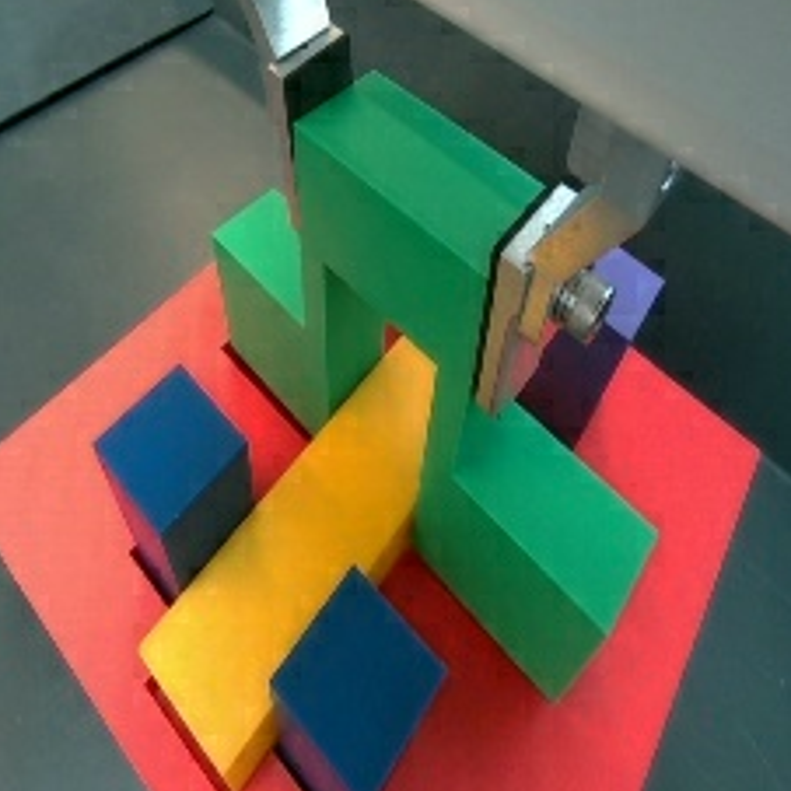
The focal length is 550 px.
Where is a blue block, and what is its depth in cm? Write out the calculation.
Pixel: (355, 691)
Edges: (286, 665), (409, 738)
Size in pixels = sqrt((409 - 286)^2 + (738 - 665)^2) = 143 px
Real size: about 3.0 cm
Depth = focal length * real size / size in pixels = 550 * 3.0 / 143 = 11.5 cm
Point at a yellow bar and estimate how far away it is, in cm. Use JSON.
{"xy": [348, 498], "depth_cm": 17.7}
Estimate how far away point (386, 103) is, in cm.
14.0
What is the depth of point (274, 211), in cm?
20.2
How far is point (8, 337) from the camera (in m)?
0.289
